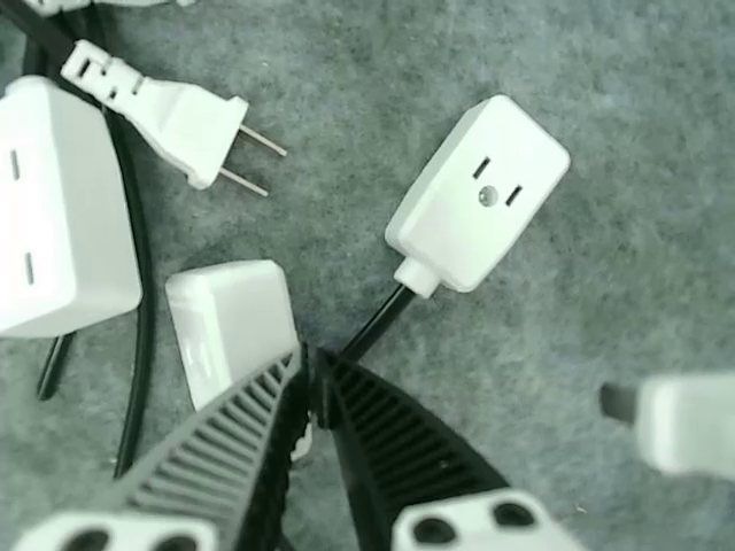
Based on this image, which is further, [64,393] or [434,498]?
[64,393]

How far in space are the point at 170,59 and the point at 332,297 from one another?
62 millimetres

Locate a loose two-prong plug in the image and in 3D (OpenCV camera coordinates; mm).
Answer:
(173,113), at (-37, -32, 107)

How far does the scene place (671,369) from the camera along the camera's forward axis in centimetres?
14.7

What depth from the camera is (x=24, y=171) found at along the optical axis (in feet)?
0.303

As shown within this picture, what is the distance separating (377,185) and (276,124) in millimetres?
26

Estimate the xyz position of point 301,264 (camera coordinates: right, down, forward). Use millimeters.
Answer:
(-12, -1, 120)

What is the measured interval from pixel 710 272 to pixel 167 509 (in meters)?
0.146

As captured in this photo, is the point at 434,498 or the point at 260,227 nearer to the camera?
the point at 434,498

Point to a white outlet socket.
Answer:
[481, 193]

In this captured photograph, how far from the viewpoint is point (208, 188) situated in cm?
11.4

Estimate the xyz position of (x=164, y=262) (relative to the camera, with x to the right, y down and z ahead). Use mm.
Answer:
(-42, -2, 116)

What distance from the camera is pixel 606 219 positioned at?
13.2cm

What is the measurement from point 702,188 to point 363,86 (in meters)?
0.094

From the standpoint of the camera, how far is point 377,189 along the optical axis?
120 millimetres

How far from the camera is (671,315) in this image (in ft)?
0.469

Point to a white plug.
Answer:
[689,423]

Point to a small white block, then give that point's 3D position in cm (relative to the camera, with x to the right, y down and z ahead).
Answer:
[229,328], at (-2.7, 1.2, 11.2)

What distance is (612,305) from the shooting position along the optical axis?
0.451 ft

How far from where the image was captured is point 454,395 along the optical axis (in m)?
0.135
